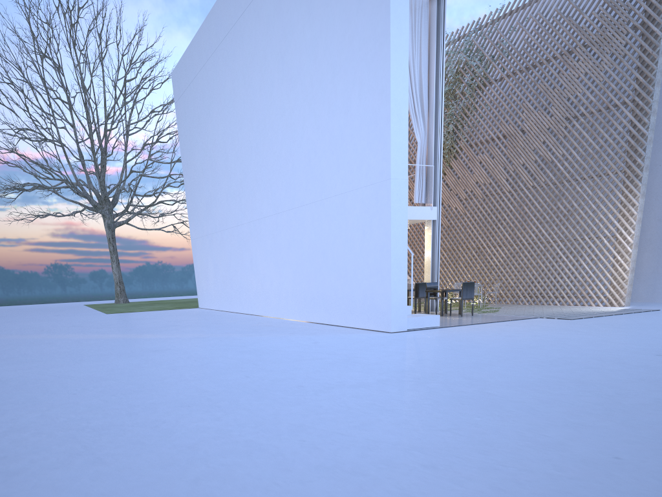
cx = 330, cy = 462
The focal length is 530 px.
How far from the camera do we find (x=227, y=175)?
8.60 m

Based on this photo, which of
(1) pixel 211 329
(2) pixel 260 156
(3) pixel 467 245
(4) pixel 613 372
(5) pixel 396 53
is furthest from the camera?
(3) pixel 467 245

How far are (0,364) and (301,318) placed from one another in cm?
380

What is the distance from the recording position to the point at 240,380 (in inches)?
128

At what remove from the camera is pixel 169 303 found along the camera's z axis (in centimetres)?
1463

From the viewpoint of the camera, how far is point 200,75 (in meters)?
8.84

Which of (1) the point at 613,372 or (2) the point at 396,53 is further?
(2) the point at 396,53

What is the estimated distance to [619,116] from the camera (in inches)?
265

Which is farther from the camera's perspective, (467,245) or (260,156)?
(467,245)

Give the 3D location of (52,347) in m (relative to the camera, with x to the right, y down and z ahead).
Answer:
(-2.85, -1.18, 5.44)

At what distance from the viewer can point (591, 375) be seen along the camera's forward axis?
9.67 feet

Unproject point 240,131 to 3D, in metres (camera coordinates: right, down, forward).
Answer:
(-1.33, -4.86, 7.81)

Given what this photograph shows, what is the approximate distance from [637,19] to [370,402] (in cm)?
724

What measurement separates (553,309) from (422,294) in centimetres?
178

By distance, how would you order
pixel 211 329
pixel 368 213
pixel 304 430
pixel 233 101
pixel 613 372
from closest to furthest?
pixel 304 430 → pixel 613 372 → pixel 368 213 → pixel 211 329 → pixel 233 101

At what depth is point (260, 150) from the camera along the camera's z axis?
7.29m

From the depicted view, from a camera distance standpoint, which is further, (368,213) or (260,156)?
(260,156)

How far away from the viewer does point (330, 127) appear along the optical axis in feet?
18.5

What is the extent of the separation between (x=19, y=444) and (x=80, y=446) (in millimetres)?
284

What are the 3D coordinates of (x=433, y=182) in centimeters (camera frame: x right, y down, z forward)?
(138, -377, 716)

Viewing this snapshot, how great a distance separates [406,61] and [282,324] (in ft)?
10.1

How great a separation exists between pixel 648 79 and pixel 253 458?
25.3 feet

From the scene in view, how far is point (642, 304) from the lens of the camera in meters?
7.54
